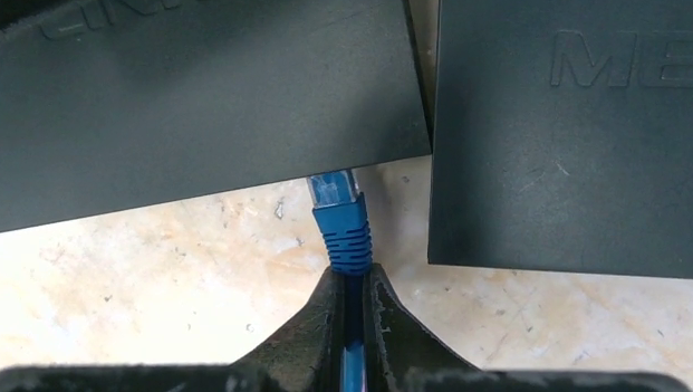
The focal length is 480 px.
Determine whether the surface at (x=1, y=8) is positioned farther from the camera than the surface at (x=496, y=244). True or false?
False.

Of the surface at (x=254, y=281) and the surface at (x=295, y=54), which one is farther from the camera?
The surface at (x=254, y=281).

Does the surface at (x=177, y=56) fall at a range of less than 20 centimetres from the camera? True or false?
True.

